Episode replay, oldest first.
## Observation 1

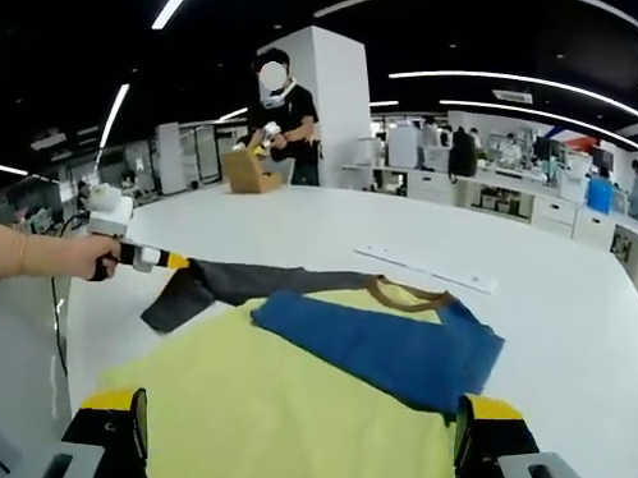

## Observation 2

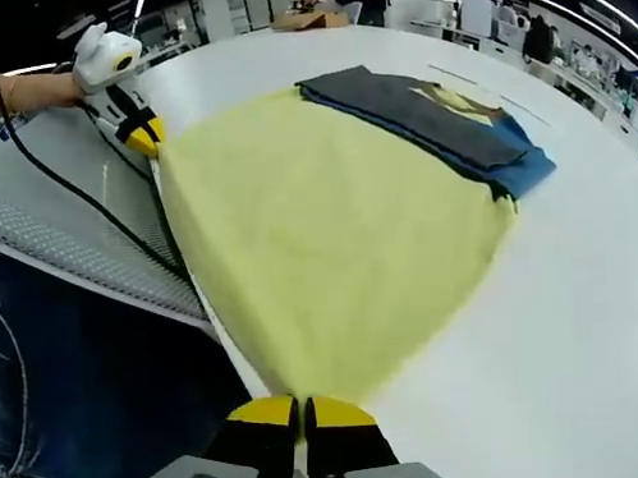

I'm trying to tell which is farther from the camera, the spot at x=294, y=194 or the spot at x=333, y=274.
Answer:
The spot at x=294, y=194.
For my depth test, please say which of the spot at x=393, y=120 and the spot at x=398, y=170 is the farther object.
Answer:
The spot at x=393, y=120.
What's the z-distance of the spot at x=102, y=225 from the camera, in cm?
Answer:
About 13.2 centimeters.
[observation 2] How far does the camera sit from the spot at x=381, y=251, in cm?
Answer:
About 15.7 centimeters.
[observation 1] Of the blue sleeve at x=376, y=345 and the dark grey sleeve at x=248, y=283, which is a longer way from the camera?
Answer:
The dark grey sleeve.
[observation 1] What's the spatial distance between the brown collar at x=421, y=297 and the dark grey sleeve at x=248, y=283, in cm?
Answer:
About 27.5 centimeters.
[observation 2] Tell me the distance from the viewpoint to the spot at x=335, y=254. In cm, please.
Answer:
About 15.8 centimeters.
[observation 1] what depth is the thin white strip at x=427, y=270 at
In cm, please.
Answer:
About 47.1 centimeters.
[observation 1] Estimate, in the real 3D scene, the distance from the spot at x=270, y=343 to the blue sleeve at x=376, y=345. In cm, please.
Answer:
About 12.6 centimeters.
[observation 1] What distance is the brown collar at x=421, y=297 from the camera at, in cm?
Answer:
About 37.9 centimeters.
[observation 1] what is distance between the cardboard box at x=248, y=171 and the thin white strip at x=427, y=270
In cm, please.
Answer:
About 109.4 centimeters.
